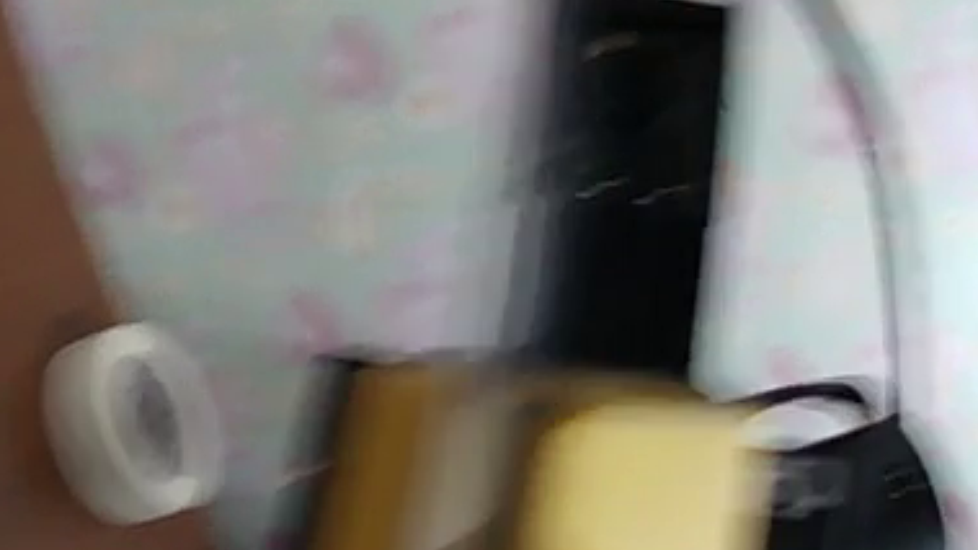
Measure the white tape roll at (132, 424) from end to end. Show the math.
Actual span ≈ 11.1 cm
Edge pixels: (103, 332), (164, 515)
Apparent span = sqrt((164 - 103)^2 + (515 - 332)^2) = 193 px
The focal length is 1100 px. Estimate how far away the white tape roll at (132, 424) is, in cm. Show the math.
Depth = focal length * actual span / apparent span = 1100 * 11.1 / 193 = 63.3 cm
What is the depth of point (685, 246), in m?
0.184
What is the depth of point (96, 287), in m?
0.693
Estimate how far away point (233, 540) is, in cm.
72.4
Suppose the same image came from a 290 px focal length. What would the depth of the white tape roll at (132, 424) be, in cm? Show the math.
Depth = focal length * actual span / apparent span = 290 * 11.1 / 193 = 16.7 cm
